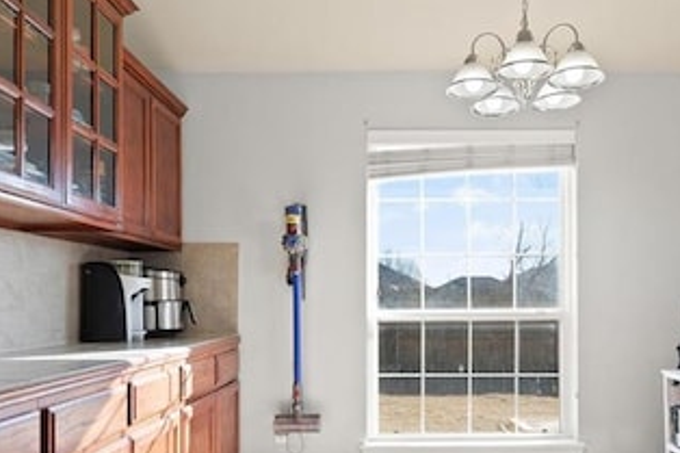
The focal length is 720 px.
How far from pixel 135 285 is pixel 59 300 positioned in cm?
34

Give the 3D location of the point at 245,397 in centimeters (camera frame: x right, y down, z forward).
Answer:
(-52, 95, 394)

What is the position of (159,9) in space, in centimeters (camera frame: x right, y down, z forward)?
(-88, -105, 374)

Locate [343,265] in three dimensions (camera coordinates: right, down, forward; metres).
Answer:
(0.02, 0.22, 3.97)

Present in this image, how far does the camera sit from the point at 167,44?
3.96m

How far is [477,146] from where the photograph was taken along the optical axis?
159 inches

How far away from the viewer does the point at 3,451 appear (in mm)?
1585

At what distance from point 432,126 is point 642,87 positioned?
120 cm

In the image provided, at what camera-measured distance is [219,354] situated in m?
3.56

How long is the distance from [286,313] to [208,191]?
0.80m

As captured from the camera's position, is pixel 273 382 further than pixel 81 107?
Yes

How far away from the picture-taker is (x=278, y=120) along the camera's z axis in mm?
4102

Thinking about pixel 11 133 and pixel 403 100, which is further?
pixel 403 100

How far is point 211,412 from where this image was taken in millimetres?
3365

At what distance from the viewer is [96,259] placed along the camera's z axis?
3763 millimetres

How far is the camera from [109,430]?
2.19 m

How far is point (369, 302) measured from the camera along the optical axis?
3.98 meters

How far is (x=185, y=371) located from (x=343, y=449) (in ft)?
4.24

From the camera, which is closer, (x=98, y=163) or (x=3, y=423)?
(x=3, y=423)

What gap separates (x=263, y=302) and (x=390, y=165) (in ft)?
3.41

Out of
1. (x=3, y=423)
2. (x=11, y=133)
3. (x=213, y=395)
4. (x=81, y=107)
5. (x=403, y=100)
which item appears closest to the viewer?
(x=3, y=423)

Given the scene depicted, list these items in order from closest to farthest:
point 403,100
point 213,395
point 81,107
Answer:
point 81,107
point 213,395
point 403,100

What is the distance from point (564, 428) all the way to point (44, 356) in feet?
9.07
